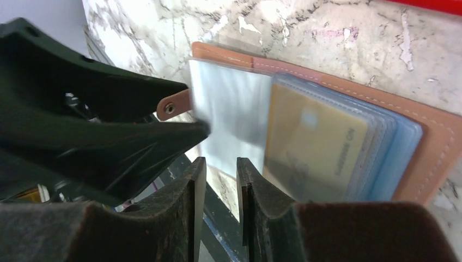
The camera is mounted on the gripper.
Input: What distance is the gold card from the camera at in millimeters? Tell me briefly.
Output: The gold card sits 111 mm from the camera.
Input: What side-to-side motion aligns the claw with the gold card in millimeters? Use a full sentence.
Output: Measured sideways from the fingers, the position of the gold card is 46 mm to the right.
